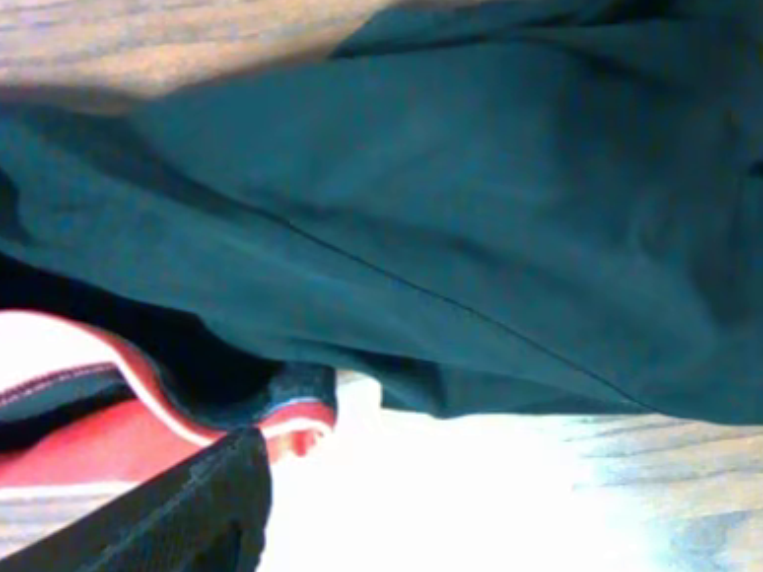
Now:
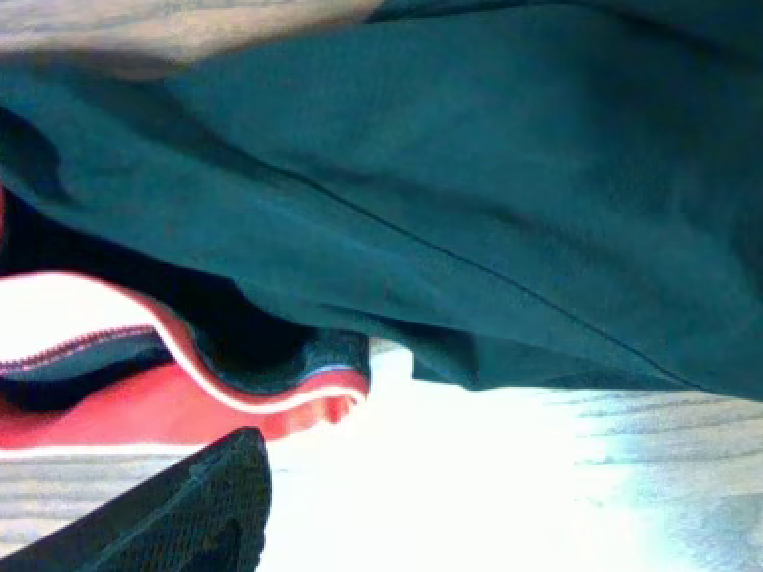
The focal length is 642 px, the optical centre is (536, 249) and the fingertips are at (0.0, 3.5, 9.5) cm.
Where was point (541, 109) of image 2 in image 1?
[504, 145]
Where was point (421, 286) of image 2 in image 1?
[388, 318]
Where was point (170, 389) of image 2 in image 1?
[132, 426]
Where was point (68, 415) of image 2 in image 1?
[25, 456]
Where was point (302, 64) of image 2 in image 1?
[269, 100]
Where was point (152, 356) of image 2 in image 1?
[114, 392]
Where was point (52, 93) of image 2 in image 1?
[12, 130]
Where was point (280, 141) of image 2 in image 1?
[247, 177]
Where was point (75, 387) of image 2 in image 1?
[34, 427]
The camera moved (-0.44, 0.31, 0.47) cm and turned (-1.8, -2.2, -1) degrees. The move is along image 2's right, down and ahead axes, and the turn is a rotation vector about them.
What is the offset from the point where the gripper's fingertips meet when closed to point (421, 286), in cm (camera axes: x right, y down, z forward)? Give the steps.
Match in image 1: (388, 318)
Lens distortion: small
With the camera's turn undone = (388, 318) rotated by (1.8, 2.2, 1) degrees = (413, 295)
Shift in y = 295 - 286 = 9 px, too small to triangulate
Estimated depth ~ 24.0 cm
Right of the camera = (x - centre x) * depth / focal length = (421 - 536) * 24.0 / 642 = -4.3 cm
Down from the camera = (y - centre y) * depth / focal length = (286 - 249) * 24.0 / 642 = 1.4 cm
Offset = (right, down, depth) - fingertips = (-4.3, 1.4, 24.0) - (0.0, 3.5, 9.5) = (-4.3, -2.1, 14.5) cm
If I closed now, would that point be between the fingertips? no
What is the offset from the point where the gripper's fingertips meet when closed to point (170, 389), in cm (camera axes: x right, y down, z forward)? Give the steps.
Match in image 1: (132, 426)
Lens distortion: small
With the camera's turn undone = (132, 426) rotated by (1.8, 2.2, 1) degrees = (166, 394)
Shift in y = 394 - 389 = 5 px, too small to triangulate
Estimated depth ~ 23.5 cm
Right of the camera = (x - centre x) * depth / focal length = (170 - 536) * 23.5 / 642 = -13.4 cm
Down from the camera = (y - centre y) * depth / focal length = (389 - 249) * 23.5 / 642 = 5.1 cm
Offset = (right, down, depth) - fingertips = (-13.4, 5.1, 23.5) - (0.0, 3.5, 9.5) = (-13.4, 1.6, 14.0) cm
If I closed now, would that point be between the fingertips? no
